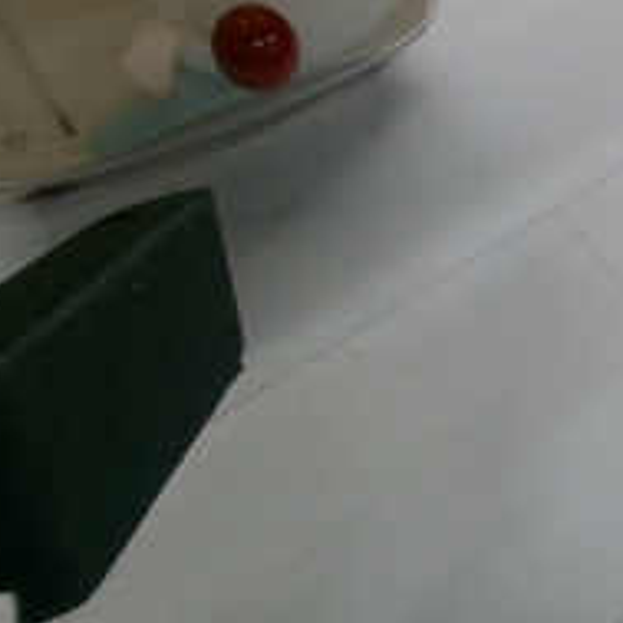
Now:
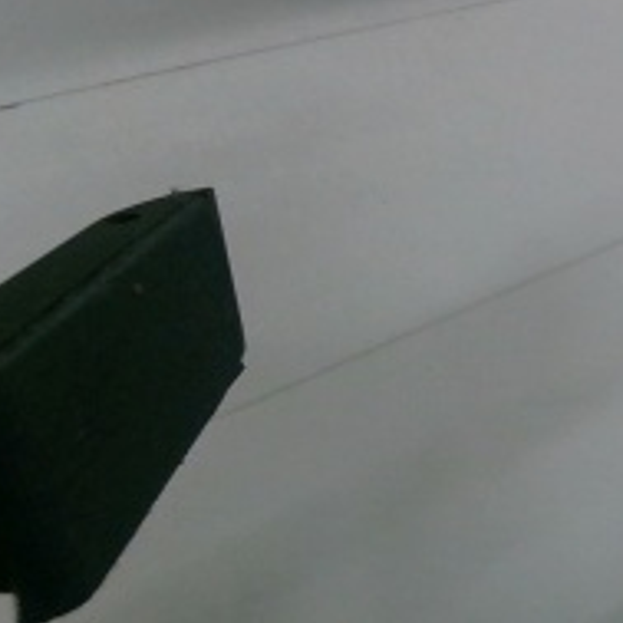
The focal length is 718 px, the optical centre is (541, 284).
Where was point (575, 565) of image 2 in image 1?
out of view
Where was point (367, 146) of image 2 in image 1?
[254, 599]
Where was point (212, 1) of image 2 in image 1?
hidden
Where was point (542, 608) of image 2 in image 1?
out of view
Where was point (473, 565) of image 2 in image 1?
out of view
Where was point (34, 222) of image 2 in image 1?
out of view
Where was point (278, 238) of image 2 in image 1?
out of view
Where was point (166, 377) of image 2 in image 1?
on the gripper
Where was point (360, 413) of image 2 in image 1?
out of view
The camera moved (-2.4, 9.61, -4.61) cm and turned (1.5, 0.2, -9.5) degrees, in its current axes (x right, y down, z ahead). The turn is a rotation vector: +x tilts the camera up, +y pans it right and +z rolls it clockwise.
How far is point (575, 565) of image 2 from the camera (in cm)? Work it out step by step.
Same point in image 1: out of view, so can't triangulate
Estimated depth ≈ 15.9 cm
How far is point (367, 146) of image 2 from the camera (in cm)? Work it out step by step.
Same point in image 1: (254, 599)
Lens distortion: small
Without the rotation = (254, 599) rotated by (-1.5, -0.2, 9.5) degrees = (198, 569)
Parallax in y = 569 - 146 = 423 px
Pixels from centre = 569 - 284 = 285 px
Depth = (focal length × move down - pixels from centre × move ahead) / parallax = (718 × 9.61 - 285 × (-4.61)) / 423 = (6899.98 - (-1313.85)) / 423 = 8213.83 / 423 = 19.4 cm
